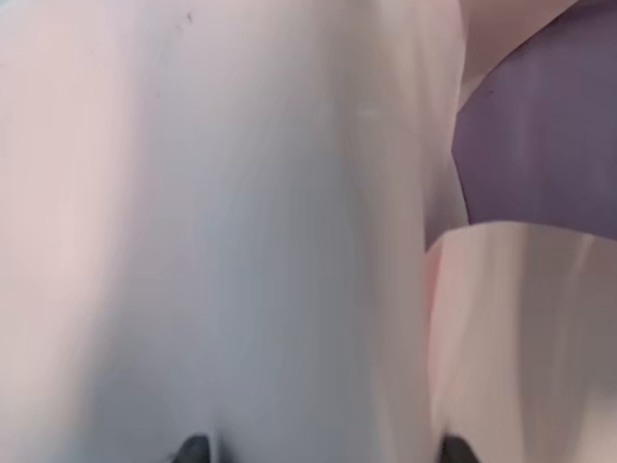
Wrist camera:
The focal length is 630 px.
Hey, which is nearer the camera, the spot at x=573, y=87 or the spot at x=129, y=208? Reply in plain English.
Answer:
The nearer to the camera, of the spot at x=573, y=87 and the spot at x=129, y=208, is the spot at x=129, y=208.
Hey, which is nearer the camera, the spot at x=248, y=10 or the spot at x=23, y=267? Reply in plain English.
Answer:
The nearer to the camera, of the spot at x=248, y=10 and the spot at x=23, y=267, is the spot at x=248, y=10.
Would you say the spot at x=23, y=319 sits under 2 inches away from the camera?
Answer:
no
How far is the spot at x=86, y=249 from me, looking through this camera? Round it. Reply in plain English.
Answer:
The spot at x=86, y=249 has a depth from the camera of 5 inches.
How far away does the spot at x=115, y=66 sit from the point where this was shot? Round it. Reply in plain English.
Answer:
The distance between the lens and the spot at x=115, y=66 is 4 inches.
